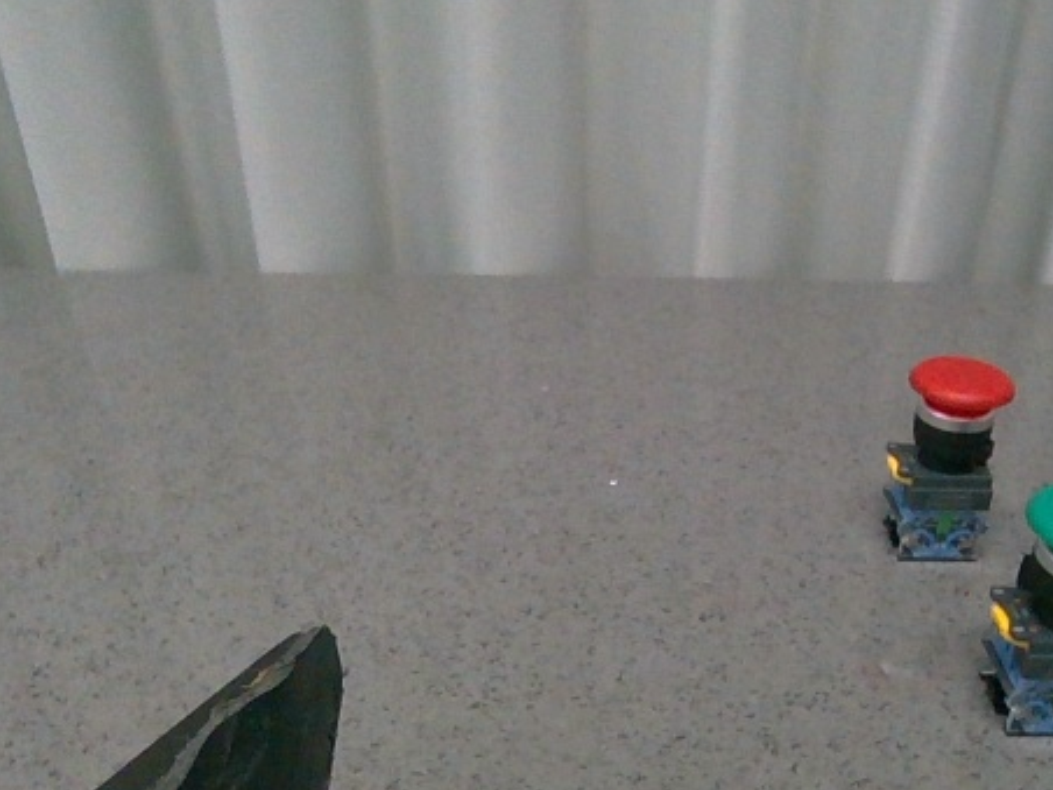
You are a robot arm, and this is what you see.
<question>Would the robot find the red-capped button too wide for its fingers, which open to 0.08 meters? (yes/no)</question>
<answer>no</answer>
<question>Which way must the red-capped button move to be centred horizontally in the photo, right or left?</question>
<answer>left</answer>
